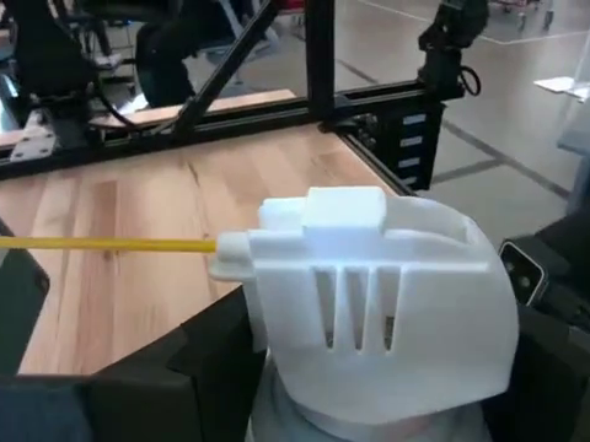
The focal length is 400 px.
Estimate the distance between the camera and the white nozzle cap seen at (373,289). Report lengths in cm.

6.7 centimeters

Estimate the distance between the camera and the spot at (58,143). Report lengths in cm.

58.3 centimeters

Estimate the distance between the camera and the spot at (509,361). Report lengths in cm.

6.7 centimeters

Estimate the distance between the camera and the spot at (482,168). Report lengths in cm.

216.9 centimeters

